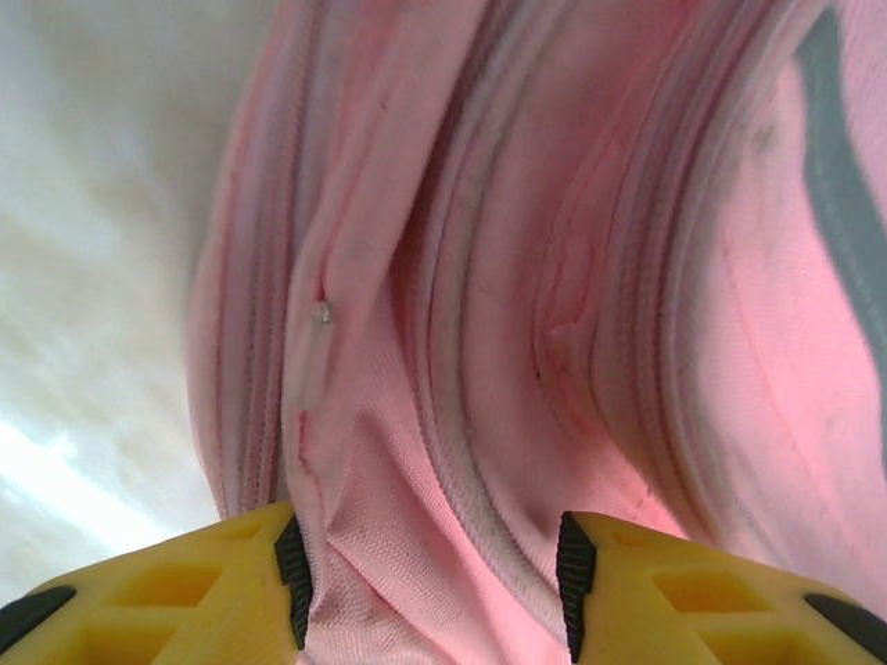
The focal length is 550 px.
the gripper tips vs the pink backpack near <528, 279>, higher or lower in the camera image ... lower
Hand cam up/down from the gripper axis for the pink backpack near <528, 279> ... up
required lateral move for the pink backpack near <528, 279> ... right
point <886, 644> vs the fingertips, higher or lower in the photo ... lower
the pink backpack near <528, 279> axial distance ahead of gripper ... 6.7 centimetres
